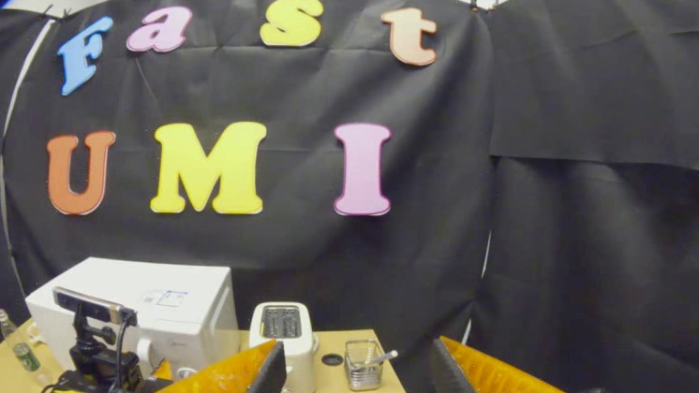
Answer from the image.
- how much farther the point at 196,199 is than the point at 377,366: 28.0 cm.
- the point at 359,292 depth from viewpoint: 90.3 cm.
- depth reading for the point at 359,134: 87.2 cm.
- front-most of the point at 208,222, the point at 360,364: The point at 360,364.
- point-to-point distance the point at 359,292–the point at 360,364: 36.1 cm.
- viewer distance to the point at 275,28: 82.2 cm.
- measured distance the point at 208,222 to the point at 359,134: 54.3 cm.
